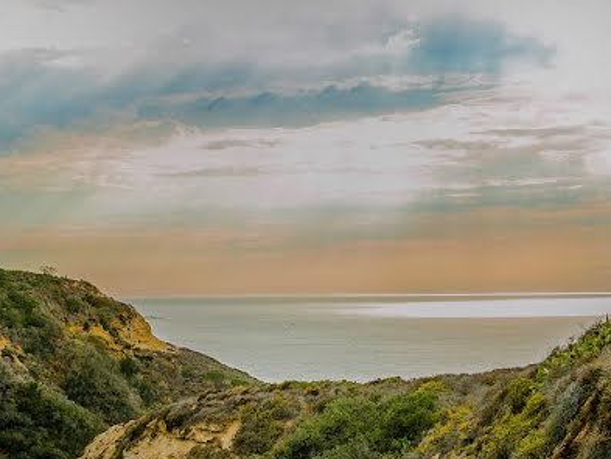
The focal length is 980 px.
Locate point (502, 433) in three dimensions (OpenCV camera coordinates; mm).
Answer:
(4181, 4321, 20535)

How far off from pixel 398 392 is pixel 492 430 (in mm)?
23652

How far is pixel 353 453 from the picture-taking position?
37.3 meters

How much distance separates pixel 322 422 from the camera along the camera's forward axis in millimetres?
42465

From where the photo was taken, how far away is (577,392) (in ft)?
53.9

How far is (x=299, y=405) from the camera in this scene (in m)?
49.2

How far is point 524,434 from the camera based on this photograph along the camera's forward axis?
63.7 feet

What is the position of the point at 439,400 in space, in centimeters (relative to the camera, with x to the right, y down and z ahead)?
(568, 729, 4128)

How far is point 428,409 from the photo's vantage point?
3980cm

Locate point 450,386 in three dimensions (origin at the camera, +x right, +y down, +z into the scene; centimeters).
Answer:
(653, 711, 4389)

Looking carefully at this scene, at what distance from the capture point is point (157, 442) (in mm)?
51793

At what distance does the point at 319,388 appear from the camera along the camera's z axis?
5250 centimetres

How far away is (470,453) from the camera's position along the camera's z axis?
22969mm
